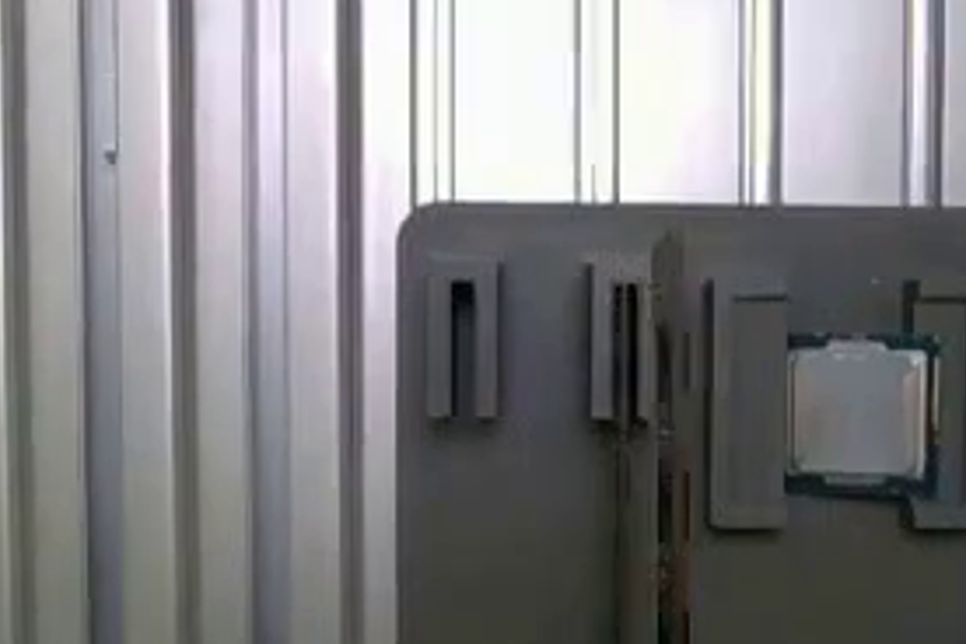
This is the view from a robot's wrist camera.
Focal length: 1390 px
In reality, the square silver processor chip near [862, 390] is 1.3 inches wide.
